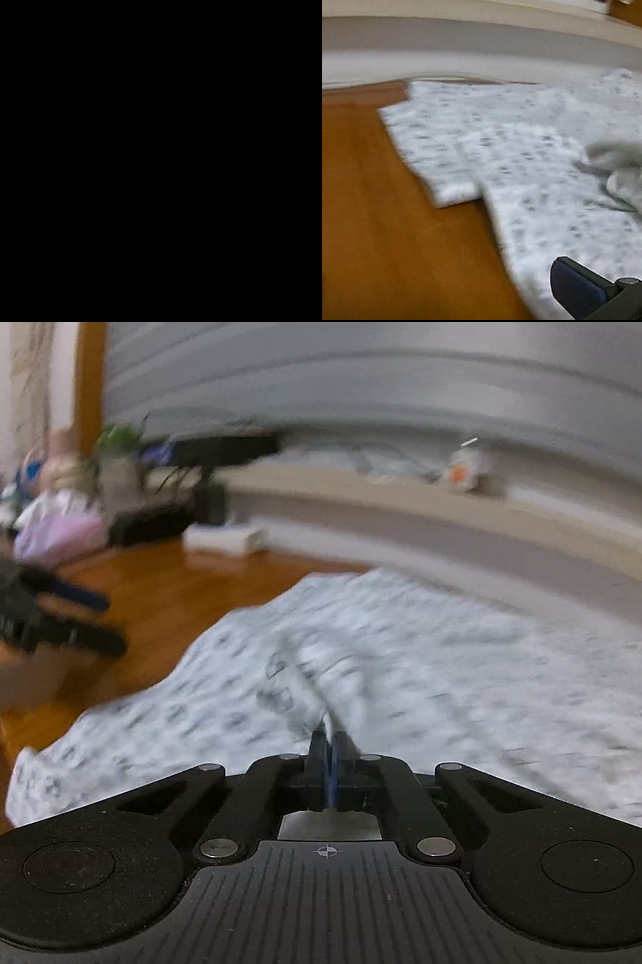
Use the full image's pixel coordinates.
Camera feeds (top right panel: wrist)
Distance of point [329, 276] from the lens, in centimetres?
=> Approximately 16.8 centimetres.
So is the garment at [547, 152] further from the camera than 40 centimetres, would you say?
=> no
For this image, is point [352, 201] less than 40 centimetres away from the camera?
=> yes
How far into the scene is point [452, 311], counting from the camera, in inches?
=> The camera is 6.6 inches from point [452, 311].
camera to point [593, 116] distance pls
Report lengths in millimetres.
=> Approximately 406 millimetres.
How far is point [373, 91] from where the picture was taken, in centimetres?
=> Roughly 37.3 centimetres from the viewpoint.
